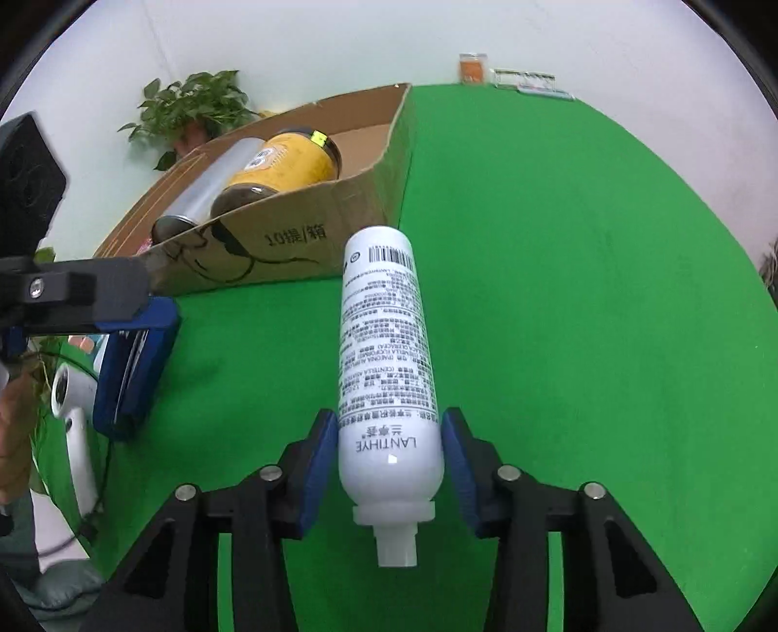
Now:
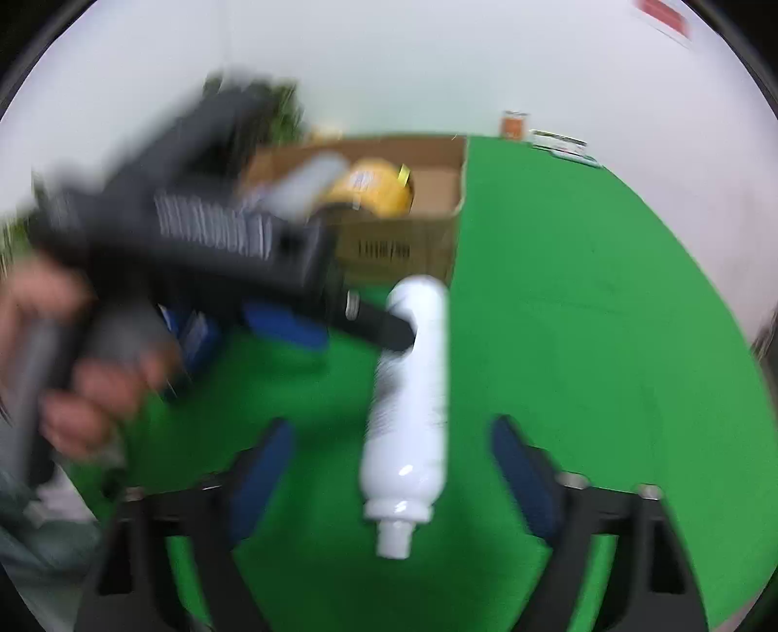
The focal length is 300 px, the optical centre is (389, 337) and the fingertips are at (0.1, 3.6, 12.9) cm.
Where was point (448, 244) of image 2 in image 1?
[369, 211]
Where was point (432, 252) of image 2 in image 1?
[350, 223]
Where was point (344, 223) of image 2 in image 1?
[238, 210]
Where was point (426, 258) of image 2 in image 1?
[345, 231]
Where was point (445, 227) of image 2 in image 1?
[357, 189]
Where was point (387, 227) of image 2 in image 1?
[288, 204]
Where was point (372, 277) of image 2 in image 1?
[293, 269]
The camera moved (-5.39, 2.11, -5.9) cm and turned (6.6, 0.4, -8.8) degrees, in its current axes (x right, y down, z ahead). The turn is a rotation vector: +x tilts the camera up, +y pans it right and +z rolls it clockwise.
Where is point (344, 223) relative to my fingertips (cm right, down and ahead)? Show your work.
In image 1: (238, 210)
Lens distortion: too large to triangulate
Estimated depth ≈ 22.5 cm
Right of the camera ≈ -3.6 cm
Down from the camera ≈ -9.1 cm
From the fingertips = (right, down, depth) - fingertips = (-3.6, -9.1, 22.5) - (0.1, 3.6, 12.9) = (-3.7, -12.7, 9.6) cm
Would the fingertips close on that exact spot? no
